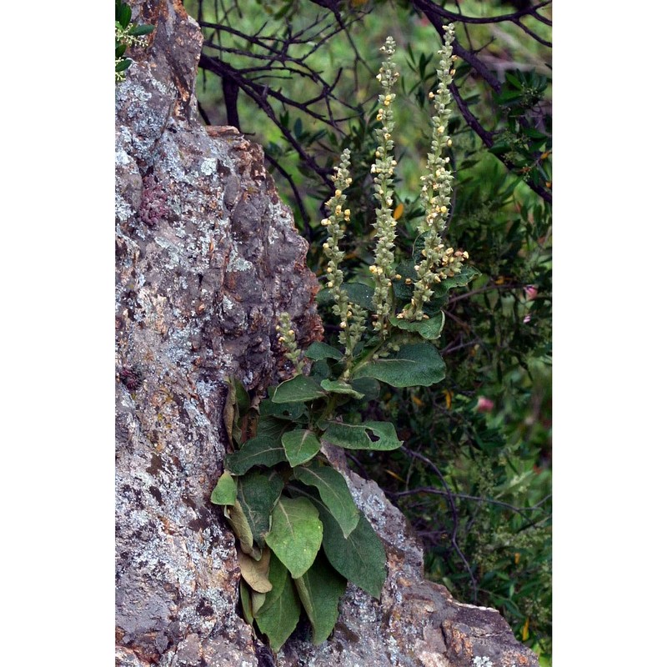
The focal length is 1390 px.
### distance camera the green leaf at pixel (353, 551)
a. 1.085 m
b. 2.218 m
b

